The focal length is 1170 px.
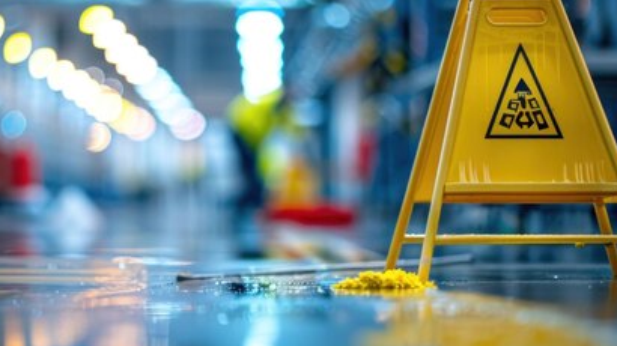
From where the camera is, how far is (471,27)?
134 inches

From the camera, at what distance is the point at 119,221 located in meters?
12.8

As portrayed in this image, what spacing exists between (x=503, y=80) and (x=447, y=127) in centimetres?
26

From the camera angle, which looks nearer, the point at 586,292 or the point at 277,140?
the point at 586,292

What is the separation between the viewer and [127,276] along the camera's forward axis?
3.79 m

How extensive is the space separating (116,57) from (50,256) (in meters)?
25.5

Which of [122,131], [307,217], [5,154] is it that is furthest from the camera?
[122,131]

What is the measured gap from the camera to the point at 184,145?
62933mm

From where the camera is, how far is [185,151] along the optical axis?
2293 inches

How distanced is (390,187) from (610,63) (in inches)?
297

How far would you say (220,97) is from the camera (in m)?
41.8

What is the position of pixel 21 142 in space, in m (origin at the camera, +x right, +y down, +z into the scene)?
(-6.01, -0.65, 24.35)

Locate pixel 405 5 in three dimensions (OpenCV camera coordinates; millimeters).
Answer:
(1018, -1762, 12365)

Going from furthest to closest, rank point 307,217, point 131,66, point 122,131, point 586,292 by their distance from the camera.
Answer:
1. point 122,131
2. point 131,66
3. point 307,217
4. point 586,292

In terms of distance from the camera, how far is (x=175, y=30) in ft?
121

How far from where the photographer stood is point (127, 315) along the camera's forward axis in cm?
243

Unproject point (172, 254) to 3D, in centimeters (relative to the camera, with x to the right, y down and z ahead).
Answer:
(-62, 38, 534)

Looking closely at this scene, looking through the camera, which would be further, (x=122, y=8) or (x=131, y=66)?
(x=131, y=66)

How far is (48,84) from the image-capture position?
2882cm

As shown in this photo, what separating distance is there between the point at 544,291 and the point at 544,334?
1079 millimetres

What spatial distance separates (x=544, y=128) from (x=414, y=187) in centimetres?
42

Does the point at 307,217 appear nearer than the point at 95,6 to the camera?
Yes

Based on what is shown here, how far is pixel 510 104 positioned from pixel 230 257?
6.35 ft
